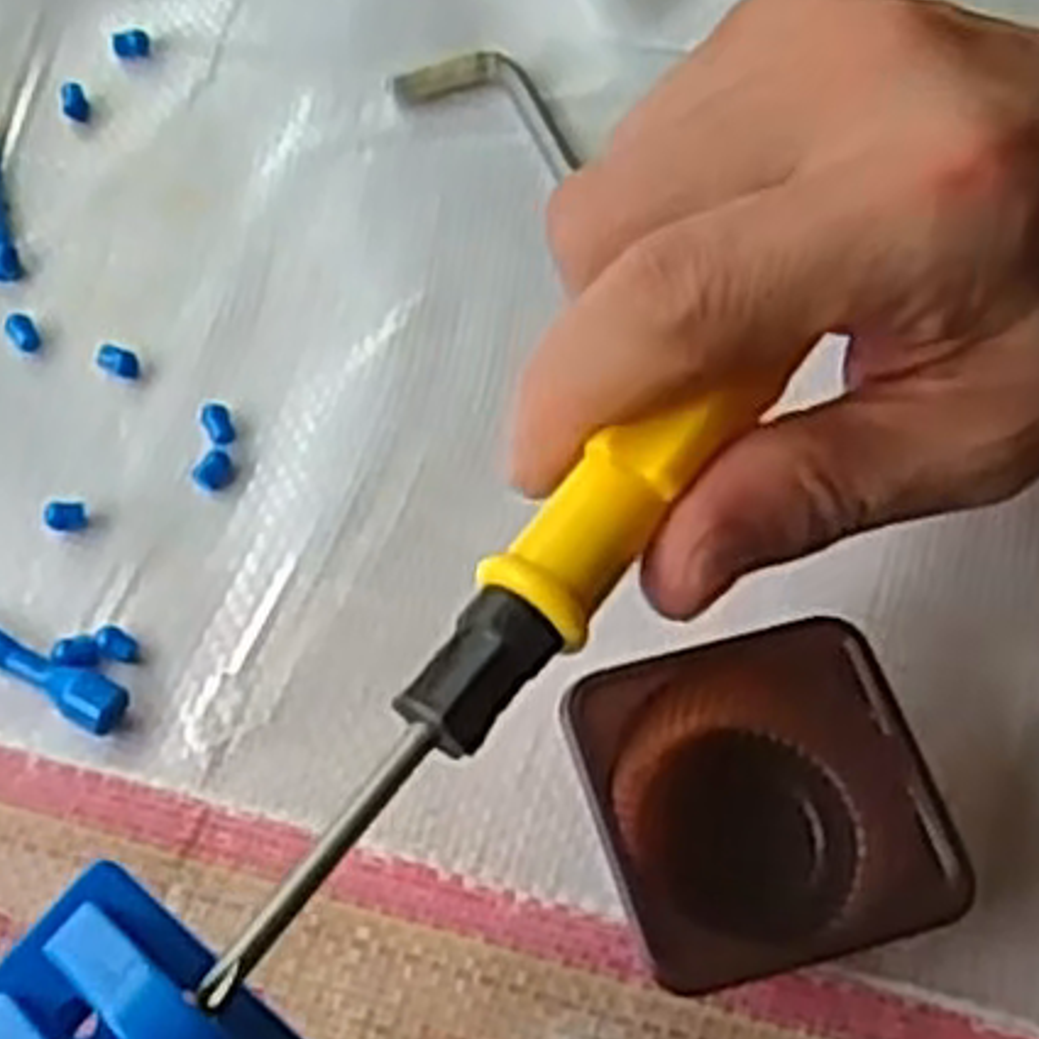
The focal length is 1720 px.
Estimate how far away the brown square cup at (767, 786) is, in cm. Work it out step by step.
Edges: (709, 642), (814, 969)
Physical size ≈ 5.7 cm
Apparent size = √((814 − 709)² + (969 − 642)²) = 343 px
Distance = focal length × physical size / apparent size = 1720 × 5.7 / 343 = 28.6 cm
